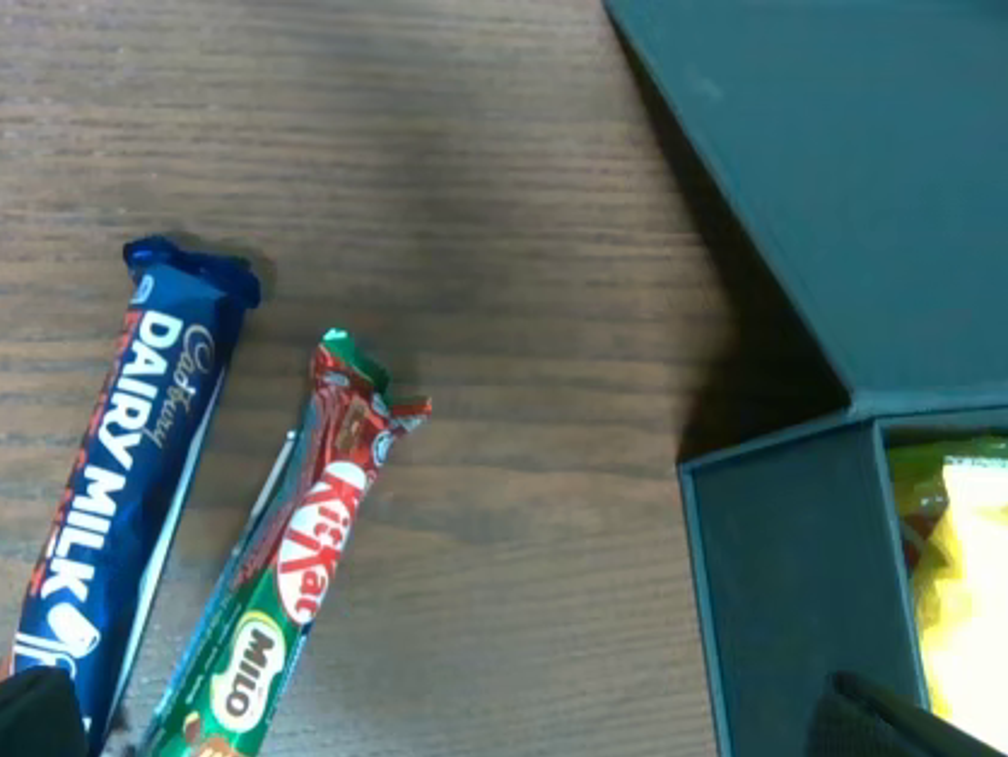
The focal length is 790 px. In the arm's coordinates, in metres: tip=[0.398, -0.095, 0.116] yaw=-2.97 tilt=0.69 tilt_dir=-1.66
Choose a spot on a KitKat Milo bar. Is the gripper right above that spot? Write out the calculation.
KitKat Milo bar: at (273, 640)
Going straight down, the gripper lands at: (336, 647)
Gap right in the picture ≈ -0.018 m
Gap up in the picture ≈ 0.003 m
Picture right, in the arm's axes = (cos(yaw), sin(yaw)) = (cos(-2.97), sin(-2.97)) = (-0.985, -0.171)
Picture up, in the arm's axes = (-sin(yaw), cos(yaw)) = (0.171, -0.985)
Move = gap right × picture right + gap up × picture up = -0.018 × (-0.985, -0.171) + 0.003 × (0.171, -0.985) = (0.018, 0.000) m
Goal = tip + move = (0.398, -0.095) + (0.018, 0.000) = (0.416, -0.095) m
Distance to move = √(0.018² + 0.000²) = 0.018 m
Lined up (within 0.02 m)? 0.018 < 0.02, so yes
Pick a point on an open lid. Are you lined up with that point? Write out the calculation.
Open lid: at (936, 196)
Going straight down, the gripper lands at: (336, 647)
Gap right in the picture ≈ 0.160 m
Gap up in the picture ≈ 0.126 m
Picture right, in the arm's axes = (cos(yaw), sin(yaw)) = (cos(-2.97), sin(-2.97)) = (-0.985, -0.171)
Picture up, in the arm's axes = (-sin(yaw), cos(yaw)) = (0.171, -0.985)
Move = gap right × picture right + gap up × picture up = 0.160 × (-0.985, -0.171) + 0.126 × (0.171, -0.985) = (-0.136, -0.151) m
Goal = tip + move = (0.398, -0.095) + (-0.136, -0.151) = (0.262, -0.246) m
Distance to move = √((-0.136)² + (-0.151)²) = 0.203 m
Lined up (within 0.02 m)? 0.203 ≥ 0.02, so no
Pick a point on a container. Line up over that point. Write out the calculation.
Container: at (794, 630)
Going straight down, the gripper lands at: (336, 647)
Gap right in the picture ≈ 0.113 m
Gap up in the picture ≈ 0.006 m
Picture right, in the arm's axes = (cos(yaw), sin(yaw)) = (cos(-2.97), sin(-2.97)) = (-0.985, -0.171)
Picture up, in the arm's axes = (-sin(yaw), cos(yaw)) = (0.171, -0.985)
Move = gap right × picture right + gap up × picture up = 0.113 × (-0.985, -0.171) + 0.006 × (0.171, -0.985) = (-0.110, -0.025) m
Goal = tip + move = (0.398, -0.095) + (-0.110, -0.025) = (0.288, -0.120) m
Distance to move = √((-0.110)² + (-0.025)²) = 0.113 m
Already lined up (within 0.02 m)? 0.113 ≥ 0.02, so no
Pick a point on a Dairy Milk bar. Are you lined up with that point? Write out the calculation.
Dairy Milk bar: at (131, 521)
Going straight down, the gripper lands at: (336, 647)
Gap right in the picture ≈ -0.054 m
Gap up in the picture ≈ 0.031 m
Picture right, in the arm's axes = (cos(yaw), sin(yaw)) = (cos(-2.97), sin(-2.97)) = (-0.985, -0.171)
Picture up, in the arm's axes = (-sin(yaw), cos(yaw)) = (0.171, -0.985)
Move = gap right × picture right + gap up × picture up = -0.054 × (-0.985, -0.171) + 0.031 × (0.171, -0.985) = (0.058, -0.021) m
Goal = tip + move = (0.398, -0.095) + (0.058, -0.021) = (0.456, -0.116) m
Distance to move = √(0.058² + (-0.021)²) = 0.062 m
Lined up (within 0.02 m)? 0.062 ≥ 0.02, so no
